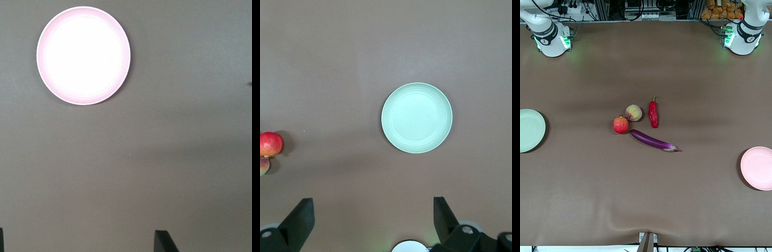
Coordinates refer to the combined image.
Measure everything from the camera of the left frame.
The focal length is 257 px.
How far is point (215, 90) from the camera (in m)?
0.559
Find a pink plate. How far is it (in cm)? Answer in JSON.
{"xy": [83, 54], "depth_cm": 55.0}
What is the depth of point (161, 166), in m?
0.602
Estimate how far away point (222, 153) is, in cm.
58.9
